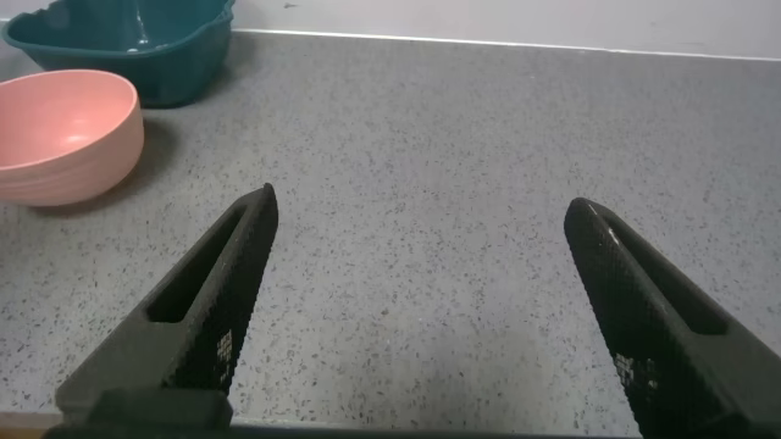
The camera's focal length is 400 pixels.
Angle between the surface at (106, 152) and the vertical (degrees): 14 deg
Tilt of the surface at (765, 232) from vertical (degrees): 90 deg
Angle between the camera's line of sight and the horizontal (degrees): 46 deg
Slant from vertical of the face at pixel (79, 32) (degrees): 18 deg
